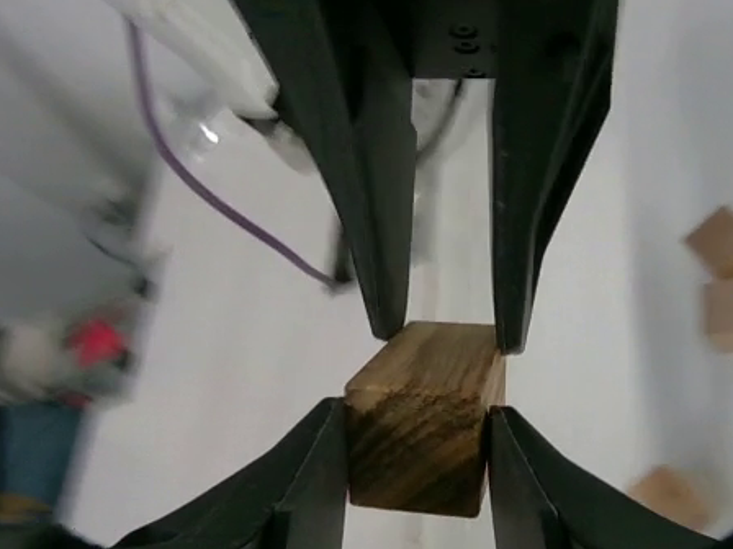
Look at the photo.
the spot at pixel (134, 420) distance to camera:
32 in
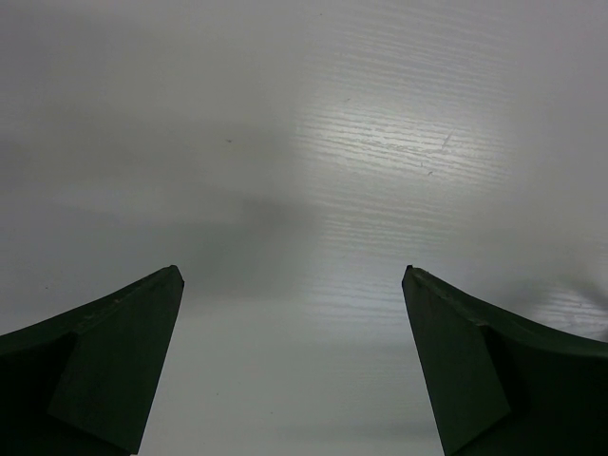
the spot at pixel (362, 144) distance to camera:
8 in
